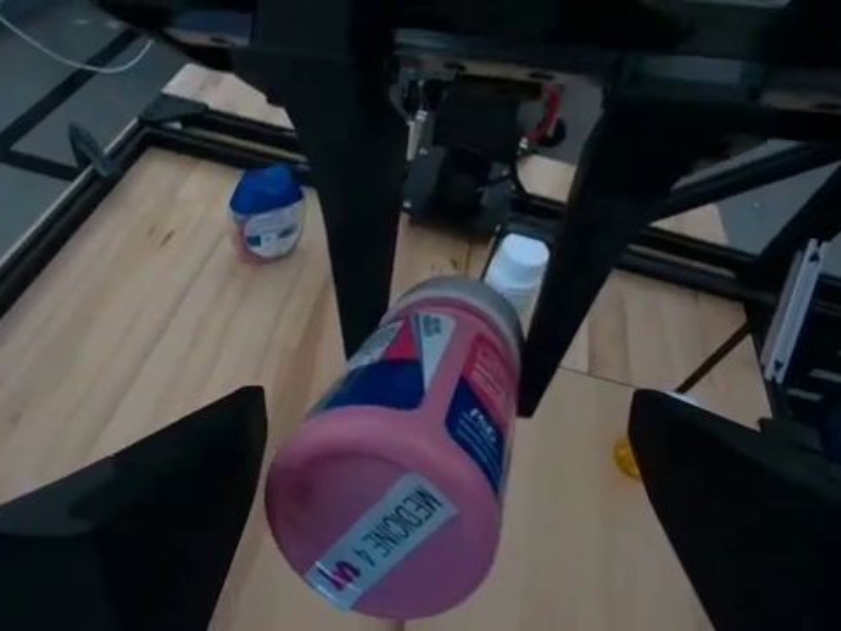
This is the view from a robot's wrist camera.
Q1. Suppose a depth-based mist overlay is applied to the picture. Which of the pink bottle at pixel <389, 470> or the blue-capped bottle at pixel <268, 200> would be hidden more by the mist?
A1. the blue-capped bottle

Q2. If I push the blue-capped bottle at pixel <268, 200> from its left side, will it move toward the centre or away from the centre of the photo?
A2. toward the centre

